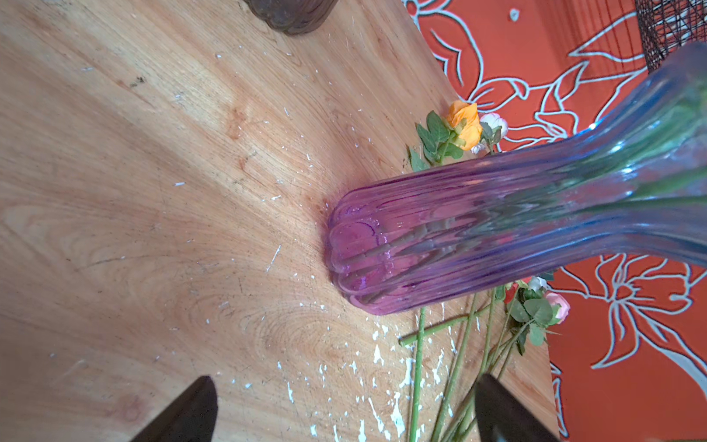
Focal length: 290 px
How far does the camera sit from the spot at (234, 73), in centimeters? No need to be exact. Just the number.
22
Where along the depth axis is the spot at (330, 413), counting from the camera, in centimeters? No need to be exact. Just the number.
21
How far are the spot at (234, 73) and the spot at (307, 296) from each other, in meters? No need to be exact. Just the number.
0.17
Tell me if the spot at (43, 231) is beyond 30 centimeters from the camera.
No.
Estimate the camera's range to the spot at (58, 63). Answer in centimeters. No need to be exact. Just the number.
14
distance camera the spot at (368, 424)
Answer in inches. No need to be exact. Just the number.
9
